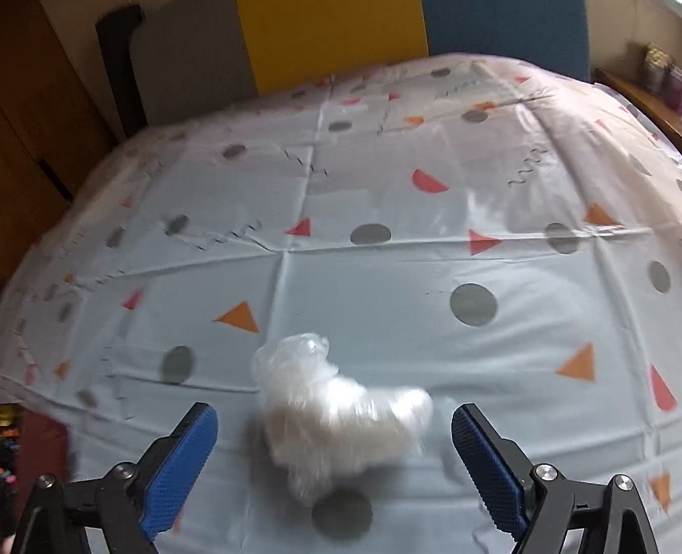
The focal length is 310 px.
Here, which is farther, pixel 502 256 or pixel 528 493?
pixel 502 256

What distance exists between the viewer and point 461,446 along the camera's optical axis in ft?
0.321

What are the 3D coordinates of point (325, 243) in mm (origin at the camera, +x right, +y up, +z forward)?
(-11, 25, 235)

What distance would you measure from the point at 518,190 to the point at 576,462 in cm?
20.7

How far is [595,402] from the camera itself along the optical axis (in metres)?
0.124

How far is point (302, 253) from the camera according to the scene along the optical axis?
0.231 metres

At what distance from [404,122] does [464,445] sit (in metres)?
0.336

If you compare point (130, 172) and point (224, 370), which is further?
point (130, 172)

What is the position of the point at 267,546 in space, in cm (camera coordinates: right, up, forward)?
(-3.8, -13.6, 11.2)

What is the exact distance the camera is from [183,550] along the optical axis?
10.9 centimetres

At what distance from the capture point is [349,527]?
0.379 feet

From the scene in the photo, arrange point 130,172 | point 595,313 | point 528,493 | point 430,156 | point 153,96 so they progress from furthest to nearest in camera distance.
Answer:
point 153,96
point 130,172
point 430,156
point 595,313
point 528,493

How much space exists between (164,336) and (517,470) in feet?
0.756

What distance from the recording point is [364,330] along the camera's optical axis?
18.2 cm

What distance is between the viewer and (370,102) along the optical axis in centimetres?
39.6

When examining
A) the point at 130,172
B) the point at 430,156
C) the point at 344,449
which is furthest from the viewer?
the point at 130,172

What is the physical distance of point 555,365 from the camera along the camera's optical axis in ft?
0.474

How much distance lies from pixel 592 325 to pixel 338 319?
16.8 centimetres

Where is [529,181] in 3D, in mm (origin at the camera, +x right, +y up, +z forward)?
(161, 88, 226)

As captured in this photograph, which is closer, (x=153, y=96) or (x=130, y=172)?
(x=130, y=172)

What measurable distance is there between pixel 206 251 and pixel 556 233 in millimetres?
289

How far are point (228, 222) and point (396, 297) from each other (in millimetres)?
179

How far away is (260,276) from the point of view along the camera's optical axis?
0.732 feet
